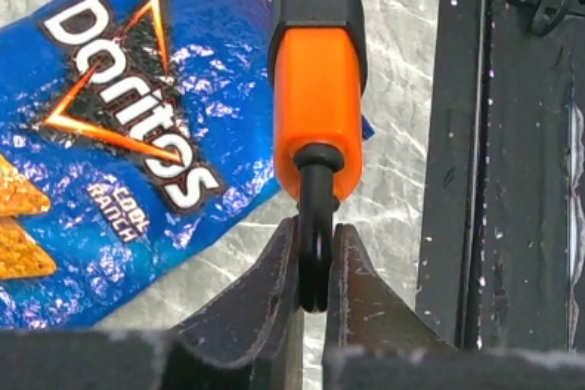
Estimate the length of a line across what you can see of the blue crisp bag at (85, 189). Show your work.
True size ≈ 16.2 cm
Opposite edges: (0, 30), (139, 290)
Apparent size = sqrt((139 - 0)^2 + (290 - 30)^2) = 295 px
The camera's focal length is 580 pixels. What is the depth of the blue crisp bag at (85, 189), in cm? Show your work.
Depth = focal length * true size / apparent size = 580 * 16.2 / 295 = 31.9 cm
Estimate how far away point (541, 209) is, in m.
0.385
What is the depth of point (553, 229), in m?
0.382
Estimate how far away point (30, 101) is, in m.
0.303
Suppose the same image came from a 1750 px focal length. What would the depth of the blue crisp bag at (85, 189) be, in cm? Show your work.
Depth = focal length * true size / apparent size = 1750 * 16.2 / 295 = 96.1 cm
